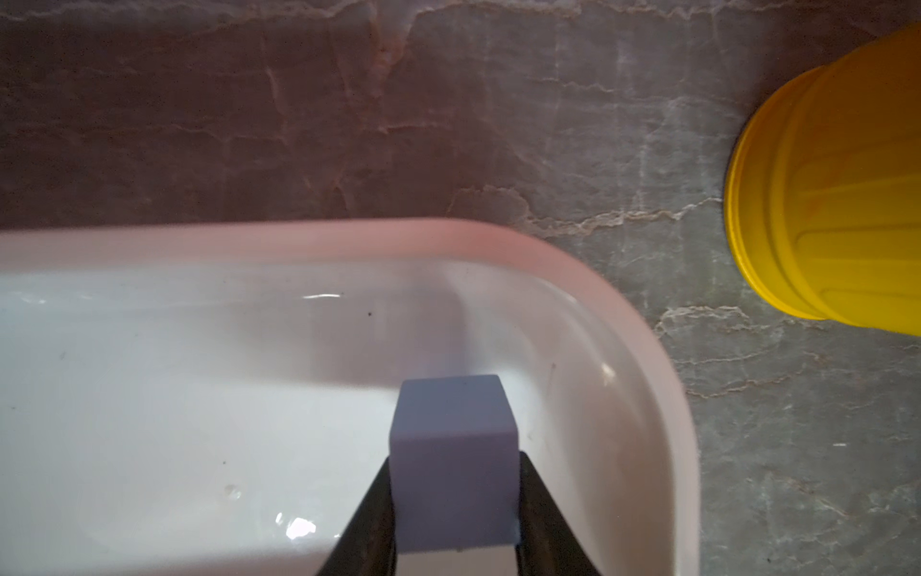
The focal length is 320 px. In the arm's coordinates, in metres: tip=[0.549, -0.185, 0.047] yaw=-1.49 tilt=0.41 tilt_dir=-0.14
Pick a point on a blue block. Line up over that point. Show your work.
Blue block: at (455, 464)
Going straight down, the gripper lands at: (457, 468)
Gap right in the image ≈ -0.002 m
Gap up in the image ≈ 0.012 m
Image right, in the arm's axes = (cos(yaw), sin(yaw)) = (cos(-1.49), sin(-1.49)) = (0.081, -0.997)
Image up, in the arm's axes = (-sin(yaw), cos(yaw)) = (0.997, 0.081)
Move = gap right × image right + gap up × image up = -0.002 × (0.081, -0.997) + 0.012 × (0.997, 0.081) = (0.012, 0.003) m
New position = tip + move = (0.549, -0.185) + (0.012, 0.003) = (0.561, -0.182) m
Distance to move = √(0.012² + 0.003²) = 0.012 m
Lined up before moving (within 0.02 m)? 0.012 < 0.02, so yes
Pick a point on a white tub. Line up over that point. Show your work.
White tub: at (209, 356)
Going straight down, the gripper lands at: (457, 468)
Gap right in the image ≈ -0.082 m
Gap up in the image ≈ 0.027 m
Image right, in the arm's axes = (cos(yaw), sin(yaw)) = (cos(-1.49), sin(-1.49)) = (0.081, -0.997)
Image up, in the arm's axes = (-sin(yaw), cos(yaw)) = (0.997, 0.081)
Move = gap right × image right + gap up × image up = -0.082 × (0.081, -0.997) + 0.027 × (0.997, 0.081) = (0.020, 0.084) m
New position = tip + move = (0.549, -0.185) + (0.020, 0.084) = (0.569, -0.101) m
Distance to move = √(0.020² + 0.084²) = 0.086 m
Lined up before moving (within 0.02 m)? 0.086 ≥ 0.02, so no
